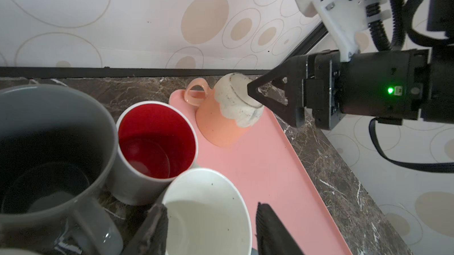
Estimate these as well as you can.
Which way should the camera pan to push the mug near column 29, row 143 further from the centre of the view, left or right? Right.
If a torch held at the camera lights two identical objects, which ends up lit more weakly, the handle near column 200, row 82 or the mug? The handle.
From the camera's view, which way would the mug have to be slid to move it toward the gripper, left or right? Right.
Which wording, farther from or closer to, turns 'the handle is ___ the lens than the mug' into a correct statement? Farther from.
